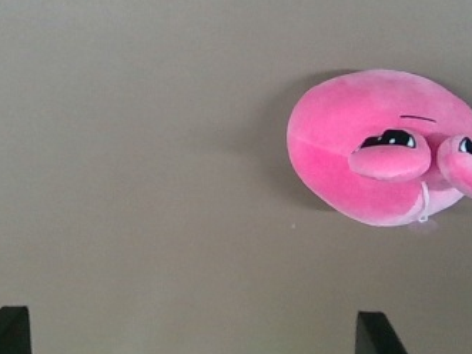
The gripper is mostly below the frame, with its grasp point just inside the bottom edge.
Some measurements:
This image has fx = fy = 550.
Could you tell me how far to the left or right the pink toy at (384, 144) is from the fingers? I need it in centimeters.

right 13.7 centimeters

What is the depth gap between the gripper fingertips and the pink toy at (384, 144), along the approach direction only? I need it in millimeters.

289 millimeters

